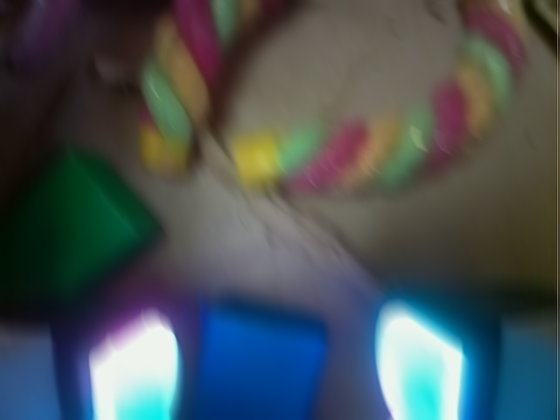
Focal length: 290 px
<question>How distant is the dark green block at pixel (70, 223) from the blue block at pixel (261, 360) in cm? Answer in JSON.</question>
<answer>{"answer_cm": 7.3}</answer>
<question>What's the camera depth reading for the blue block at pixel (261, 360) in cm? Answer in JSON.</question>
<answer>{"answer_cm": 8.3}</answer>
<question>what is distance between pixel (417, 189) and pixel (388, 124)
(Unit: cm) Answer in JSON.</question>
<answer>{"answer_cm": 2.8}</answer>
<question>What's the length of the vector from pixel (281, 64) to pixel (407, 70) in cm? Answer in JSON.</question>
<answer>{"answer_cm": 4.5}</answer>
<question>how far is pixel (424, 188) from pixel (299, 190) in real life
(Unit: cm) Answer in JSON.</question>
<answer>{"answer_cm": 4.4}</answer>
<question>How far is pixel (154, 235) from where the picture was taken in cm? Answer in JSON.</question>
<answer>{"answer_cm": 9.6}</answer>
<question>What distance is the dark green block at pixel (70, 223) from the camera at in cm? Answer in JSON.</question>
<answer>{"answer_cm": 9.0}</answer>
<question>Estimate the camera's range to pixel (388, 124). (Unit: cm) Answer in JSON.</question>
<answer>{"answer_cm": 8.4}</answer>
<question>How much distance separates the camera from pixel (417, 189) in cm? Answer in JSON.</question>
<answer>{"answer_cm": 9.9}</answer>
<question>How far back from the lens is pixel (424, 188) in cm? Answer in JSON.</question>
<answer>{"answer_cm": 9.9}</answer>
